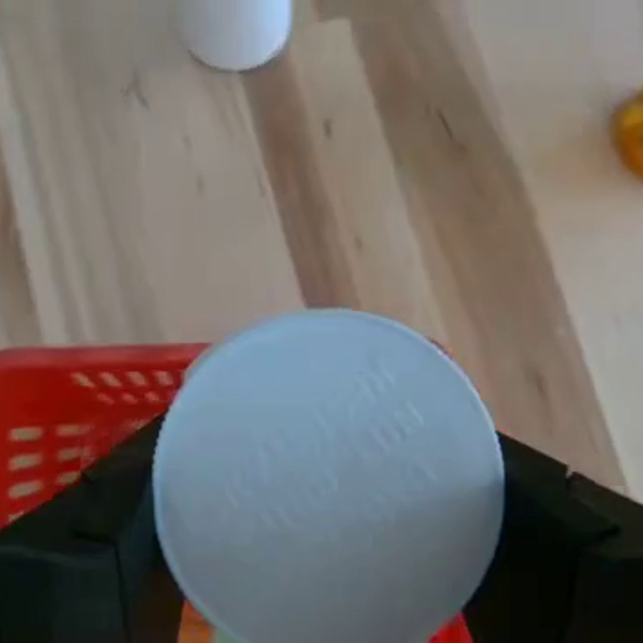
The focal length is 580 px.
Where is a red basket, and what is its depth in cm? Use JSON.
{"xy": [63, 399], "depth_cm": 15.9}
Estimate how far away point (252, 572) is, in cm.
7.1
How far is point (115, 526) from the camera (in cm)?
6.2
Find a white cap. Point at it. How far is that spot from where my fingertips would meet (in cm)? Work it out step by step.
Where the fingertips would meet: at (319, 420), depth: about 10.9 cm
White cap: at (329, 461), depth: about 7.2 cm
Forward = object depth - fingertip depth = 7.2 - 10.9 = -3.7 cm
Right of the fingertips: about -0.2 cm
Down from the fingertips: about -0.1 cm
Total distance = sqrt(forward^2 + right^2 + down^2) = sqrt((-3.7)^2 + (-0.2)^2 + (-0.1)^2) = 3.7 cm
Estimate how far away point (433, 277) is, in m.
0.20
